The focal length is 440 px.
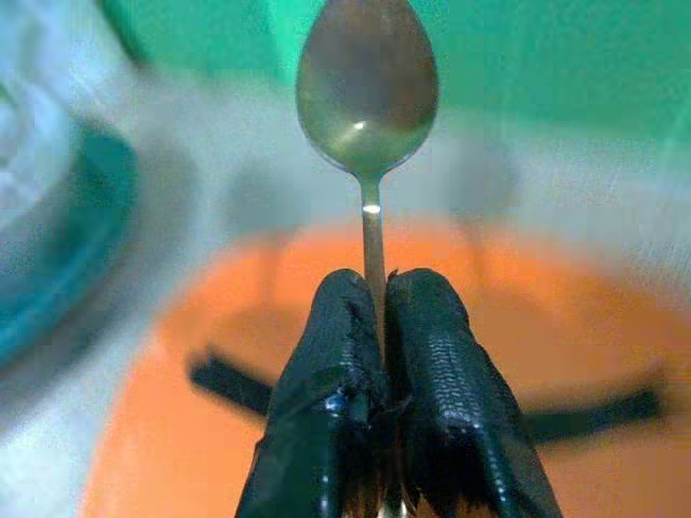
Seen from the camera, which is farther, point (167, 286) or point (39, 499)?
point (167, 286)

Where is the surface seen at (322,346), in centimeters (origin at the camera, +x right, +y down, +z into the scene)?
(-0.4, 1.5, 6.8)

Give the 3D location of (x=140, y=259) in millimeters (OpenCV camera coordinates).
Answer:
(-114, 3, 242)

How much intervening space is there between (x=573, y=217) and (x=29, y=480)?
25.6cm

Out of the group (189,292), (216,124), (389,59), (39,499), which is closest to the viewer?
(389,59)

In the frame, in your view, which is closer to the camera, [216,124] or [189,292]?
[189,292]

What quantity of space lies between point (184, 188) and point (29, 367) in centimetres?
13.1

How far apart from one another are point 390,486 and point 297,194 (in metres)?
0.205

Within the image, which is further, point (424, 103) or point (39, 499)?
point (39, 499)

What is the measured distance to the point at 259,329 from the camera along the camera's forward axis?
190 millimetres

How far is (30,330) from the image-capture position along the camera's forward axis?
19.0cm

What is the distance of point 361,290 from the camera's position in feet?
0.279

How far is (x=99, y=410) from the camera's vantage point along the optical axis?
183 mm

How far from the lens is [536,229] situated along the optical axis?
207 millimetres

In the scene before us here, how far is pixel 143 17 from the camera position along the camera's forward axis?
32.6cm

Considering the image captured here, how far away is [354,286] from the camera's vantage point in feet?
0.280

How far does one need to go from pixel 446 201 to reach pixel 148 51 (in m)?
0.282

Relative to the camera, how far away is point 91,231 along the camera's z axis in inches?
8.82

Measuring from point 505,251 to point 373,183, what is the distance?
102 millimetres

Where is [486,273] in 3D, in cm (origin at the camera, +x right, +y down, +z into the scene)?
(6.2, 0.9, 19.3)

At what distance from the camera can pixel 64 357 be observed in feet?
0.674

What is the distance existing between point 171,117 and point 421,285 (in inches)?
12.96

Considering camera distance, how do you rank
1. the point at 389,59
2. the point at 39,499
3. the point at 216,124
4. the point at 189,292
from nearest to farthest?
the point at 389,59, the point at 39,499, the point at 189,292, the point at 216,124
